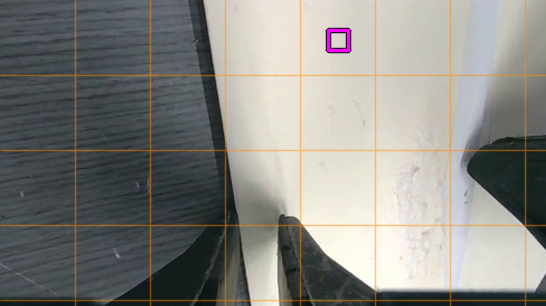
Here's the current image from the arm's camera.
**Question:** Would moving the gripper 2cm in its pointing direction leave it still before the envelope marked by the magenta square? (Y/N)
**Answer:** Y

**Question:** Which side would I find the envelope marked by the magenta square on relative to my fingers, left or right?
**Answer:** right

